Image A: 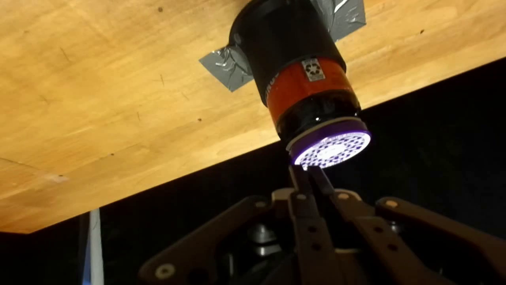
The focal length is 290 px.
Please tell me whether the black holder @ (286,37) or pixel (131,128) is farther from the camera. pixel (131,128)
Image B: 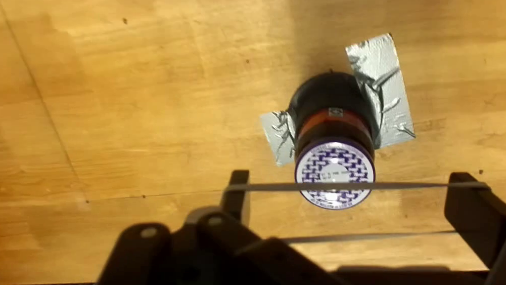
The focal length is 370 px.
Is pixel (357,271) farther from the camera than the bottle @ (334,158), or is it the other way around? the bottle @ (334,158)
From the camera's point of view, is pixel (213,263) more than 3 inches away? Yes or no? yes
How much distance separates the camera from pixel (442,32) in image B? about 14.0 inches
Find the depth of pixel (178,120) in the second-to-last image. about 14.9 inches
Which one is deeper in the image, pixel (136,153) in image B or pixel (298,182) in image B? pixel (136,153) in image B
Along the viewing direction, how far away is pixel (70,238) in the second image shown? about 23.3 inches
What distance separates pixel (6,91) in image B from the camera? about 19.3 inches
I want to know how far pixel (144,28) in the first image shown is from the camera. about 9.4 inches
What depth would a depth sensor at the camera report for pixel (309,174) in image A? about 6.4 inches
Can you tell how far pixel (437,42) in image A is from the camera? about 14.9 inches
